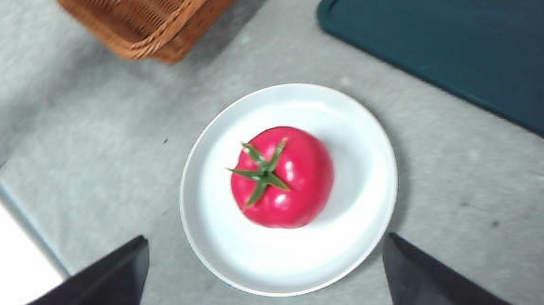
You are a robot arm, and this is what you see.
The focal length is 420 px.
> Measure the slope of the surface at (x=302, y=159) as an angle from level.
22 deg
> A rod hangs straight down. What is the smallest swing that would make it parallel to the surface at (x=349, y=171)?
87 deg
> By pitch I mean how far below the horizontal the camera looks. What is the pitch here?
61 deg
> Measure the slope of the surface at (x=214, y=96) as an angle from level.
0 deg
